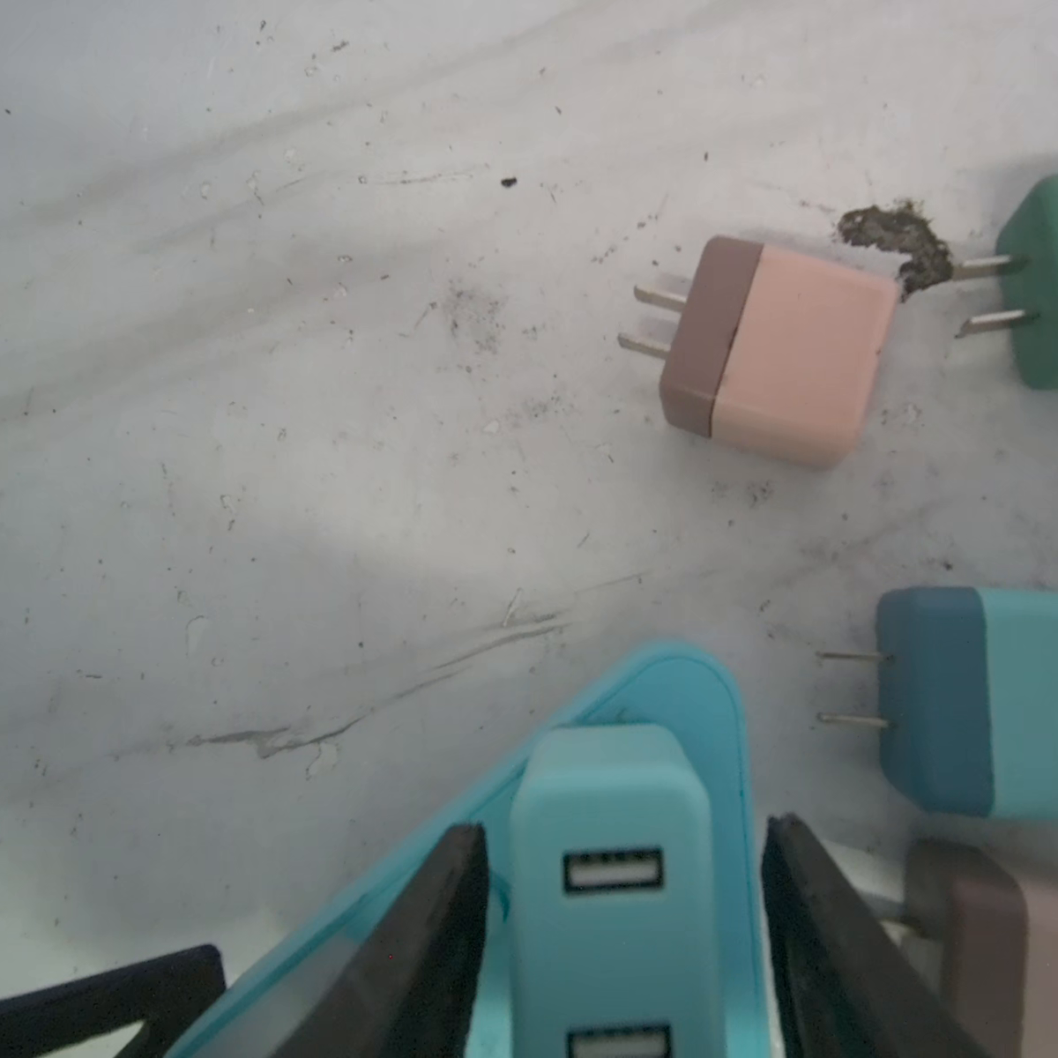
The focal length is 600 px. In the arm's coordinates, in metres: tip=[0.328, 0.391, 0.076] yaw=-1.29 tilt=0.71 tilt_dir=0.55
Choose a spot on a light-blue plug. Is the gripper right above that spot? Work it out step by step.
Light-blue plug: pixel (607, 805)
Where the gripper would land: (612, 852)
Gap right in the image ≈ 0.005 m
Gap up in the image ≈ 0.012 m
Image right, in the arm's axes = (cos(yaw), sin(yaw)) = (cos(-1.29), sin(-1.29)) = (0.277, -0.961)
Image up, in the arm's axes = (-sin(yaw), cos(yaw)) = (0.961, 0.277)
Move = gap right × image right + gap up × image up = 0.005 × (0.277, -0.961) + 0.012 × (0.961, 0.277) = (0.013, -0.001) m
New position = tip + move = (0.328, 0.391) + (0.013, -0.001) = (0.341, 0.390) m
Distance to move = √(0.013² + (-0.001)²) = 0.013 m
Lined up (within 0.02 m)? 0.013 < 0.02, so yes
